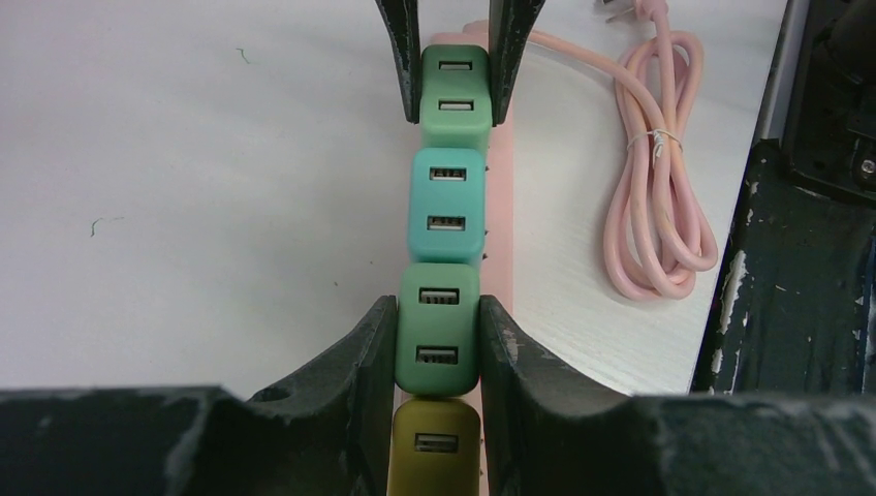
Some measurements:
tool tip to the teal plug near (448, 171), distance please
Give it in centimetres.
4.6 centimetres
